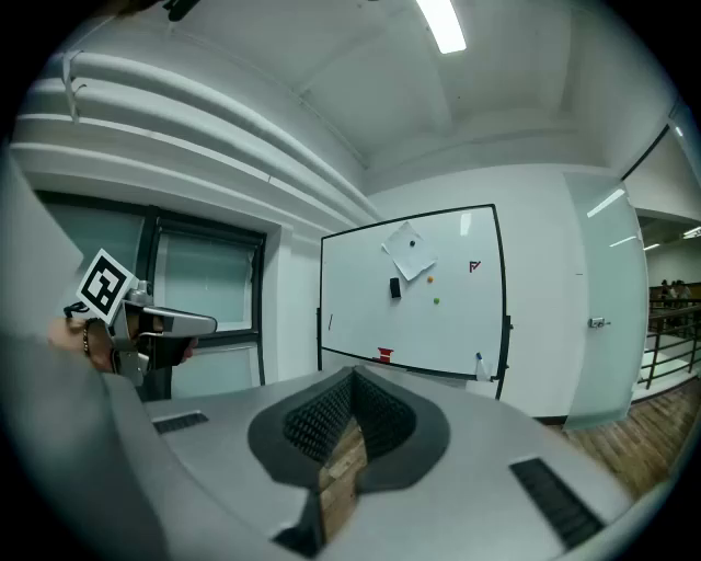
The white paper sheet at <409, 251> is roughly 21.0 centimetres across.
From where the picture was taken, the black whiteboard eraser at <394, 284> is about 92.7 centimetres away.
